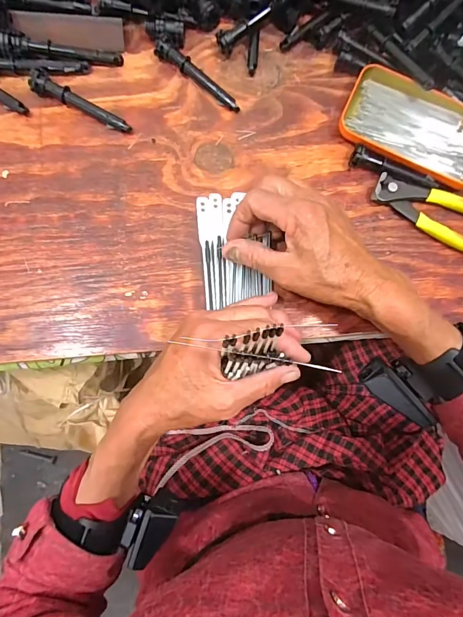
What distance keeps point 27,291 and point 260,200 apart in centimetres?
22.1

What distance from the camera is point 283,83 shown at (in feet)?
1.274

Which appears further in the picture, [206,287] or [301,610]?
[206,287]

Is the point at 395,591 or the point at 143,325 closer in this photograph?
the point at 395,591

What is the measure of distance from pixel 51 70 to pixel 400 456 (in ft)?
1.912

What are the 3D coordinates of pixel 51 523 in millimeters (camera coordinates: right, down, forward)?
(-143, 172, 297)

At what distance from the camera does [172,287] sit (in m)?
0.354

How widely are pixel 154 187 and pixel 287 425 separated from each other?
0.334 metres

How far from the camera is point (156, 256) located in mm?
358

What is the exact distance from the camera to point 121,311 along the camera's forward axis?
1.142ft

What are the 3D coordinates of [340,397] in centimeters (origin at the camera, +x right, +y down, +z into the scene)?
(15.8, 13.0, 54.1)

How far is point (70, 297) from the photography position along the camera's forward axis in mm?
346

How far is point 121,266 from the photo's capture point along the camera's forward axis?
1.161ft

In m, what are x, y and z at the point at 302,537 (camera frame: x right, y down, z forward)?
(0.054, 0.174, 0.279)

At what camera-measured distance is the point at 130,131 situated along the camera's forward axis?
0.369m

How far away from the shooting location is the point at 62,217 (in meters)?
0.356

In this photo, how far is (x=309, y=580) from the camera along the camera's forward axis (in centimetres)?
22.8

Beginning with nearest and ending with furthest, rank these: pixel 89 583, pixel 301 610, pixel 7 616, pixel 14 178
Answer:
pixel 301 610
pixel 7 616
pixel 89 583
pixel 14 178

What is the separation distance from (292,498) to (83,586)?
228 mm

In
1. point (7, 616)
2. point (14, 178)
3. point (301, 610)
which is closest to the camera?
point (301, 610)

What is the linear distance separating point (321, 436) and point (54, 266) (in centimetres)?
36.5

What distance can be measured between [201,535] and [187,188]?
1.219 ft
